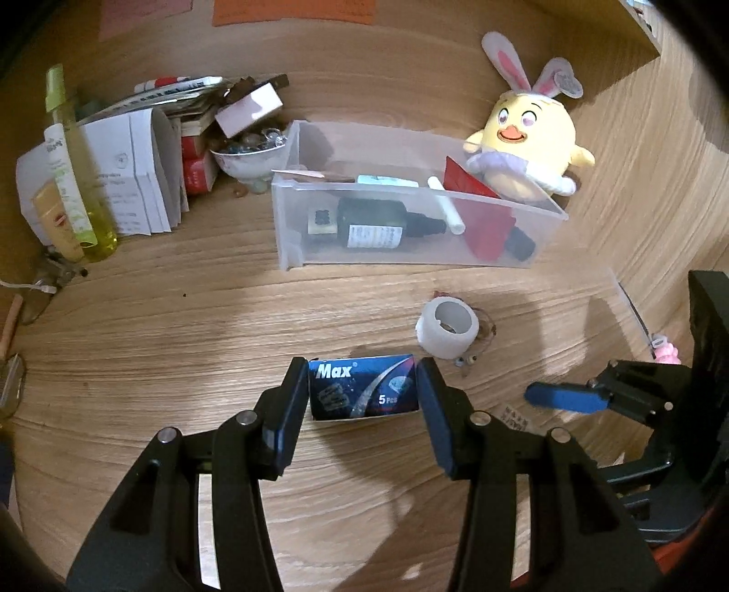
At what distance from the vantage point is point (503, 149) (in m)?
0.32

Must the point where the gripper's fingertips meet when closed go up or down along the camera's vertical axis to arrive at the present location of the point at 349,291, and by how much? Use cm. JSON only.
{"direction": "up", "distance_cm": 3.7}

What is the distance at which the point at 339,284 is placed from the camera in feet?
0.71

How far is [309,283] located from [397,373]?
0.12 meters

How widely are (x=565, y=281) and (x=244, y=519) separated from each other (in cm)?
34.4

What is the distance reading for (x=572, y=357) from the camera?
0.19 meters

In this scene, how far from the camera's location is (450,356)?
17.7cm

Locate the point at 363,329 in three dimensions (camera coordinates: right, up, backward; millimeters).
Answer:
(0, -24, -191)

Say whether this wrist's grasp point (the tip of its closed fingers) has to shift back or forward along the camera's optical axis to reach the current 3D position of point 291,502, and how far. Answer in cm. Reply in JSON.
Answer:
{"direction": "back", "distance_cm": 1.9}

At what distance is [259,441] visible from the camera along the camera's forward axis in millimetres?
71

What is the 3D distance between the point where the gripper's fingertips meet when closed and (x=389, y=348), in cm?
5.6

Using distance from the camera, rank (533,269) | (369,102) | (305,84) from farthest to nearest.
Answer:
(369,102) → (305,84) → (533,269)

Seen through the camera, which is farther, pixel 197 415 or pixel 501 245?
pixel 501 245

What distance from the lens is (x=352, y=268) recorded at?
22.9 centimetres

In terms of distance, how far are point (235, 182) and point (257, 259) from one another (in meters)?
0.16

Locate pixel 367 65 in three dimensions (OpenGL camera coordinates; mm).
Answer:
(6, 311, -286)

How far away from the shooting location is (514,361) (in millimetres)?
185

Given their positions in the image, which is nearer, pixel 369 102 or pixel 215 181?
pixel 215 181

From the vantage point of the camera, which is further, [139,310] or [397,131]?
[397,131]

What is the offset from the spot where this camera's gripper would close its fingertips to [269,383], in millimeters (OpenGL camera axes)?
(-57, -19, -25)

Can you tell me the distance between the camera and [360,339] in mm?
185

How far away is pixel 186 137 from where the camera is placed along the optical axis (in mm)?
211

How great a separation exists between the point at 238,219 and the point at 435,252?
195 mm

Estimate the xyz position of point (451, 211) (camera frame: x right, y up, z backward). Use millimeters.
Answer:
(65, 62, -195)

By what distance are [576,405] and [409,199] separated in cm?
18.2

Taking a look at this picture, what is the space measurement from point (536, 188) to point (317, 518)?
1.113ft

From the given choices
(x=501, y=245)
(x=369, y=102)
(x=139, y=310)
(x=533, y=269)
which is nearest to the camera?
(x=139, y=310)
